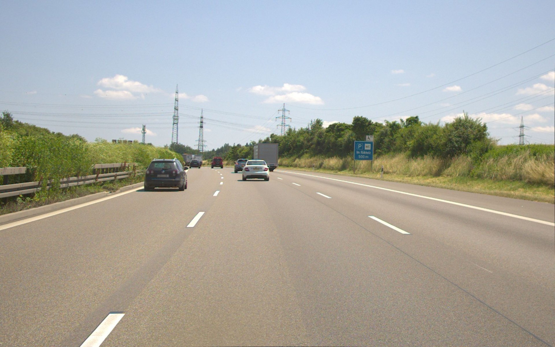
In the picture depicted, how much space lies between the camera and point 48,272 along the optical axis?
42.0 ft

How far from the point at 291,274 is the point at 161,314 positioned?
3526 mm

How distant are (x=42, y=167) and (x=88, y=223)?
684 centimetres

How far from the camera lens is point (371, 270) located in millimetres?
13310

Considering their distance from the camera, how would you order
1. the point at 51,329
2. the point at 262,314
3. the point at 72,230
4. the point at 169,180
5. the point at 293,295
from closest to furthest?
the point at 51,329
the point at 262,314
the point at 293,295
the point at 72,230
the point at 169,180

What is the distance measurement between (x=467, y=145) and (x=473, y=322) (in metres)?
62.7

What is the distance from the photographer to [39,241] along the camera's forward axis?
17349 mm

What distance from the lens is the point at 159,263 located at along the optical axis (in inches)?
543

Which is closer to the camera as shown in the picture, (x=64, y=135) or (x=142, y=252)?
(x=142, y=252)

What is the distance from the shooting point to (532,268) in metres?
13.8

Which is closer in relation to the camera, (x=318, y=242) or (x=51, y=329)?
(x=51, y=329)

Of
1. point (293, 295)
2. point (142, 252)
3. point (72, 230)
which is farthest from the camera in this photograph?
point (72, 230)

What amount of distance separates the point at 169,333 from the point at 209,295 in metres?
2.18

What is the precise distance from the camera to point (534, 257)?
15324mm

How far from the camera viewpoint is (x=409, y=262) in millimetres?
14401

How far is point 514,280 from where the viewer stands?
40.4 feet

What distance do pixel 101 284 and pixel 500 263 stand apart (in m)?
5.95

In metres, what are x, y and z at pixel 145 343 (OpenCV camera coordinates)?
(-1.06, 1.40, 8.06)

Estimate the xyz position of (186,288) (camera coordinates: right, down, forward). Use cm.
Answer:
(-102, 135, 1138)

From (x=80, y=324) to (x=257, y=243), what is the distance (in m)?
8.41

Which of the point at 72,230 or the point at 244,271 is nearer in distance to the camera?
the point at 244,271

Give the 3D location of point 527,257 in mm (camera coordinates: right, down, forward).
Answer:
(3906, 1345, 15387)

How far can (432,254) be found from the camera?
15.5 m
